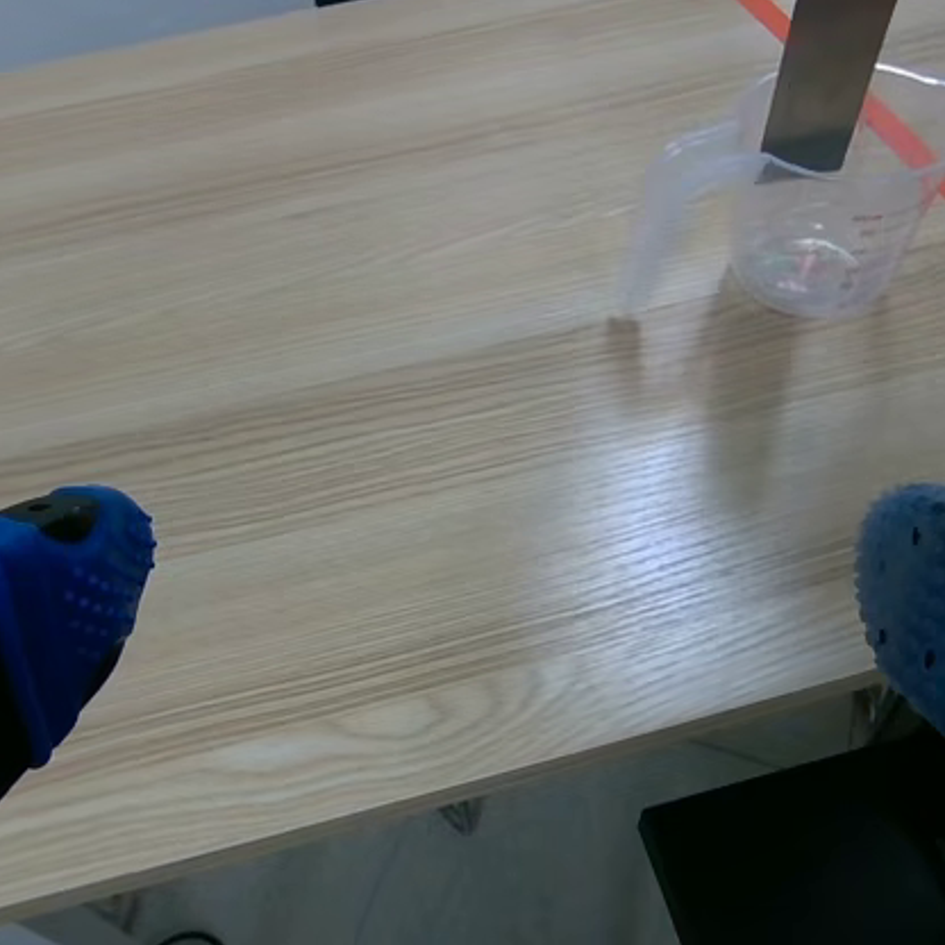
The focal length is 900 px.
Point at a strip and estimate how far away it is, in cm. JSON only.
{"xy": [834, 30], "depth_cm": 34.8}
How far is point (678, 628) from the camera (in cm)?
33.1
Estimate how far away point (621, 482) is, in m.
0.374
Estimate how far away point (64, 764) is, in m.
0.317
